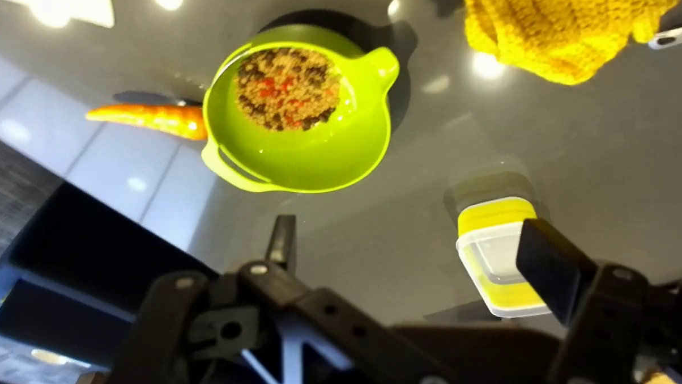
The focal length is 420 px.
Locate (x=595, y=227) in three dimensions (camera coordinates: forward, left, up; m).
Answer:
(0.588, -0.355, -0.049)

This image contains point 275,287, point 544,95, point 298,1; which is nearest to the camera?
point 275,287

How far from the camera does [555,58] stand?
0.38 metres

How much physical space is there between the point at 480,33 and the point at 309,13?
0.16 meters

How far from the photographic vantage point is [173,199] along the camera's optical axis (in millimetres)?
631

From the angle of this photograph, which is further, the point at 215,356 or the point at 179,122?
the point at 179,122

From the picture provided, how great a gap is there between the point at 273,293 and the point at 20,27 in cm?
52.2

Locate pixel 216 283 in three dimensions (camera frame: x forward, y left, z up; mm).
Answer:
(116, 35, -26)

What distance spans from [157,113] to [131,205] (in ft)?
0.84

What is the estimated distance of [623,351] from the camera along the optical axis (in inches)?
3.22

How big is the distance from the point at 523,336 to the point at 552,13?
0.32 m

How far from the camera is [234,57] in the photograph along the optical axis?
36.4 cm

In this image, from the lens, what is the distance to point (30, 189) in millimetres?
1769

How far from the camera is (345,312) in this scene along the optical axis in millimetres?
91

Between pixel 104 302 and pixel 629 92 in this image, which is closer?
pixel 629 92

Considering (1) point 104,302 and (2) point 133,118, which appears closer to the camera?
(2) point 133,118

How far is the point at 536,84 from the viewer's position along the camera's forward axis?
441 mm

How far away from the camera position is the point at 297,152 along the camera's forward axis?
1.588 ft

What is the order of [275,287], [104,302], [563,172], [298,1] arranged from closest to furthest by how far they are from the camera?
[275,287] → [298,1] → [563,172] → [104,302]

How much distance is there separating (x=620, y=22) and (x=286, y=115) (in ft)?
1.04

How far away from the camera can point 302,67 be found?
42.9cm

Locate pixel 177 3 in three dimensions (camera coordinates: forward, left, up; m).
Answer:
(0.412, 0.163, 0.189)

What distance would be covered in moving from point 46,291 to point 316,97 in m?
1.28
